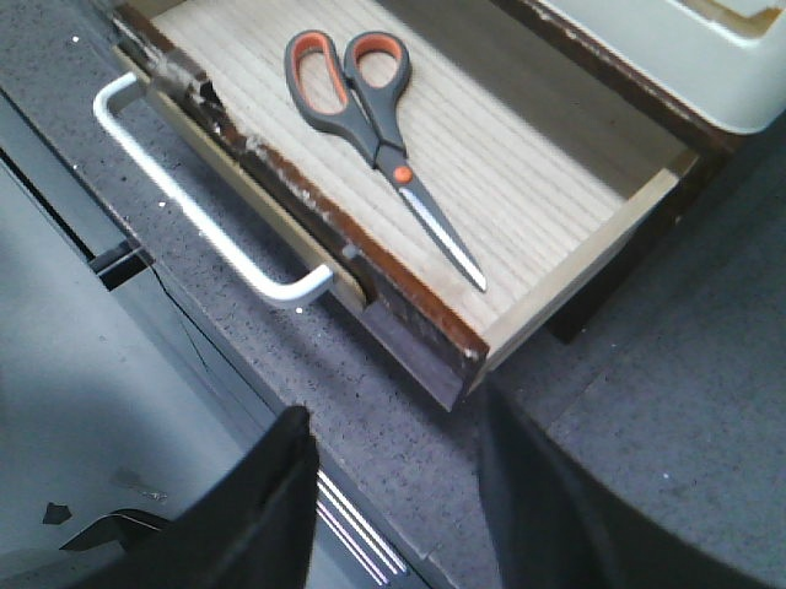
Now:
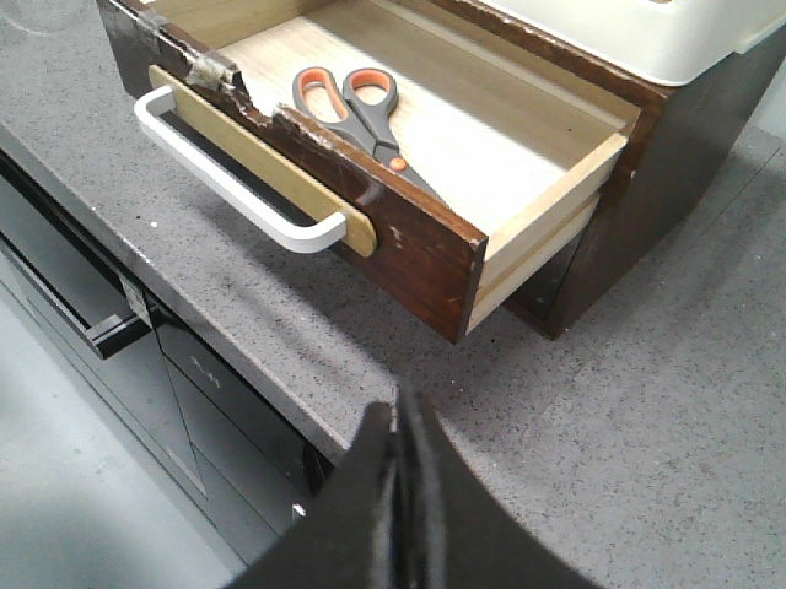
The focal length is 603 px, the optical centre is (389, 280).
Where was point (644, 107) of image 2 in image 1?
[703, 155]
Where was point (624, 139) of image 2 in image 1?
[674, 179]
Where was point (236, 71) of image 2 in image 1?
[205, 82]
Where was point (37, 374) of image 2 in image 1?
[58, 260]
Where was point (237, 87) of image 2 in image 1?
[208, 100]
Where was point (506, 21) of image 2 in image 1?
[544, 17]
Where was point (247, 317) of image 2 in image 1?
[240, 307]
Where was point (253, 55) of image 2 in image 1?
[241, 4]
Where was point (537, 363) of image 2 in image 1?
[547, 371]
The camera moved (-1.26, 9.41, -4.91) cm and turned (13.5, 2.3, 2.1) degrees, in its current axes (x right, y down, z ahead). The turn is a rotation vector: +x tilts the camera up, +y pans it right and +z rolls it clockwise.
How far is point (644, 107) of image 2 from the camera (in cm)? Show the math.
Same point in image 1: (703, 155)
Lens distortion: small
With the camera's turn undone = (703, 155) rotated by (-13.5, -2.3, -2.1) degrees = (664, 289)
Parallax in y = 289 − 107 = 182 px
Pixels from centre = 289 − 280 = 9 px
Depth = (focal length × move down − pixels from centre × move ahead) / parallax = (603 × 9.41 − 9 × (-4.91)) / 182 = (5674.23 − (-44.19)) / 182 = 5718.42 / 182 = 31.4 cm
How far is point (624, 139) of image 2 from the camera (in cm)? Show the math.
Same point in image 1: (674, 179)
Lens distortion: small
With the camera's turn undone = (674, 179) rotated by (-13.5, -2.3, -2.1) degrees = (640, 313)
Parallax in y = 313 − 139 = 174 px
Pixels from centre = 313 − 280 = 33 px
Depth = (focal length × move down − pixels from centre × move ahead) / parallax = (603 × 9.41 − 33 × (-4.91)) / 174 = (5674.23 − (-162.03)) / 174 = 5836.26 / 174 = 33.5 cm
